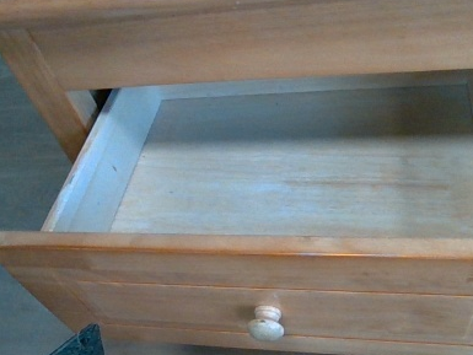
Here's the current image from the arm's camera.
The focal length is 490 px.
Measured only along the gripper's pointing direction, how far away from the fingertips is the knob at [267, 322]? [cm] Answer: About 17.0 cm along the axis.
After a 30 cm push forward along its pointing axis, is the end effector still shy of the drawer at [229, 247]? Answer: no
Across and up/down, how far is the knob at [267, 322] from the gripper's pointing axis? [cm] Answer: The sideways and vertical offset from the gripper's axis to the knob at [267, 322] is 0.1 cm left and 14.4 cm down.
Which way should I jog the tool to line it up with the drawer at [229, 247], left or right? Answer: Hmm, left.
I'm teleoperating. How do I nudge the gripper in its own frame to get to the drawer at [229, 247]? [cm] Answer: Shift 2.3 cm left, 8.1 cm down and 16.2 cm forward.
